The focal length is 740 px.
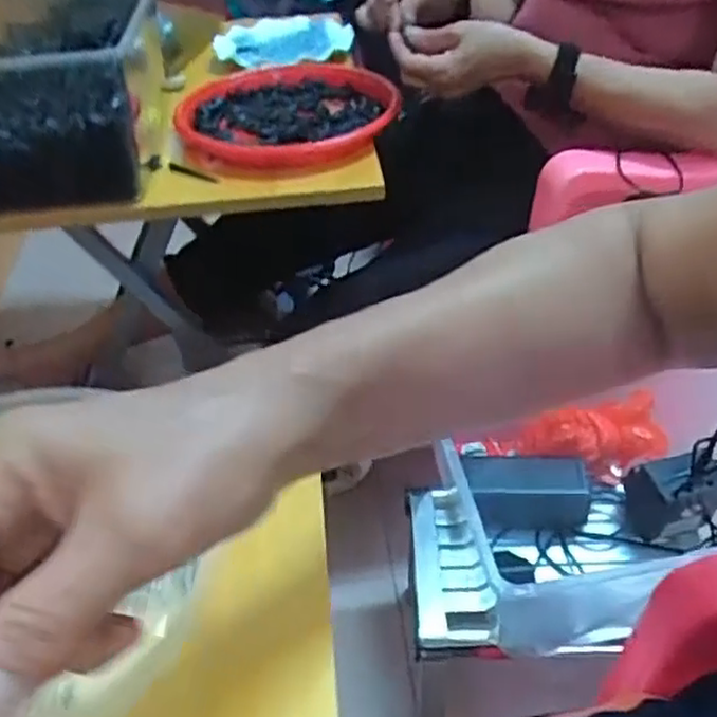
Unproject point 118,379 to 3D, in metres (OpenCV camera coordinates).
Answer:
(-0.377, 0.032, 1.161)

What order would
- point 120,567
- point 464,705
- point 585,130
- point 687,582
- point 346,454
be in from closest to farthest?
point 120,567
point 346,454
point 687,582
point 585,130
point 464,705

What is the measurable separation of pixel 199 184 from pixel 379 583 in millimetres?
545

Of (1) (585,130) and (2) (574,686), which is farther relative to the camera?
(2) (574,686)

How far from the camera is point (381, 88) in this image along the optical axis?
856mm

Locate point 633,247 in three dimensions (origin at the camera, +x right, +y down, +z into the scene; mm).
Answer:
(124, -50, 332)

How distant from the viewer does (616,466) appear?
77.7cm

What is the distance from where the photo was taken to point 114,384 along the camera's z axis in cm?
117.6

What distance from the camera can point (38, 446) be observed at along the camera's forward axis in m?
0.204

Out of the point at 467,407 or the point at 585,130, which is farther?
the point at 585,130

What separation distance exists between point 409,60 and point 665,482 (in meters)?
0.478

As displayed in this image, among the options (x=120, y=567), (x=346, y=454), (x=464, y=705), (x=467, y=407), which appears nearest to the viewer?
(x=120, y=567)

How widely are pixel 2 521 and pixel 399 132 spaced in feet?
2.017

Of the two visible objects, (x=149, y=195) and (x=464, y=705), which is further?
(x=464, y=705)

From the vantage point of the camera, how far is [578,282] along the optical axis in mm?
327

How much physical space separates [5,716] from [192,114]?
2.308 feet

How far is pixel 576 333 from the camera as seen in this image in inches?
12.82

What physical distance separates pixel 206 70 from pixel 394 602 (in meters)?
0.740

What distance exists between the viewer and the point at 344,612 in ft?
2.937

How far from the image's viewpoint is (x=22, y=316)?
1.371 m

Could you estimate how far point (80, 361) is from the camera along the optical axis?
3.703ft

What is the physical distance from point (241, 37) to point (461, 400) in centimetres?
88.1

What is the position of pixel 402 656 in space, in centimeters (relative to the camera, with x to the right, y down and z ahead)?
(5.3, 35.8, 88.7)
